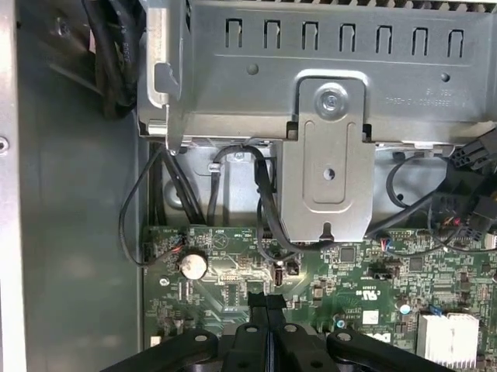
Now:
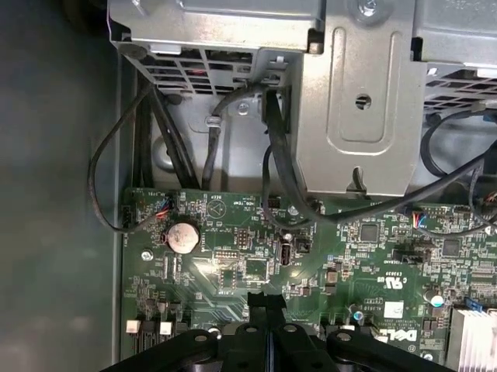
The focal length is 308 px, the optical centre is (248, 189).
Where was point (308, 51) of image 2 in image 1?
[287, 137]
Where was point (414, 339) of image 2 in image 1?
[388, 340]
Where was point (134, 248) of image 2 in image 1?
[153, 276]
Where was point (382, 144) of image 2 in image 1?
[344, 204]
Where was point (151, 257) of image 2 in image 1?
[168, 283]
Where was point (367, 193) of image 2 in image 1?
[335, 240]
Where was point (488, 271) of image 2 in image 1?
[447, 282]
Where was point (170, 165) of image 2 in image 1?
[179, 204]
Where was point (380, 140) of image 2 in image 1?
[343, 201]
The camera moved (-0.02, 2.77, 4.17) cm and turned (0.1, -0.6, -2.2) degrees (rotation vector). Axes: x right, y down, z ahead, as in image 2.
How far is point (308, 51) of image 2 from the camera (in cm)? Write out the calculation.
Match in image 1: (287, 137)
Lens distortion: small
Corrected for the turn = (287, 137) rotated by (-0.1, 0.6, 2.2) degrees = (292, 139)
Parallax in y = 139 − 51 = 88 px
Pixels from centre = 139 − 189 = -50 px
Depth = (focal length × move down − pixels from centre × move ahead) / parallax = (308 × 2.77 − (-50) × 4.17) / 88 = (853.16 − (-208.5)) / 88 = 1061.66 / 88 = 12.1 cm
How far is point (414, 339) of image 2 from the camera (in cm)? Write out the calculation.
Match in image 1: (388, 340)
Lens distortion: small
Corrected for the turn = (388, 340) rotated by (-0.1, 0.6, 2.2) degrees = (386, 347)
Parallax in x = 386 − 414 = -28 px
Pixels from centre = 386 − 248 = 138 px
Depth = (focal length × move right − pixels from centre × move ahead) / parallax = (308 × (-0.02) − 138 × 4.17) / (-28) = (-6.16 − 575.46) / (-28) = -581.62 / (-28) = 20.8 cm
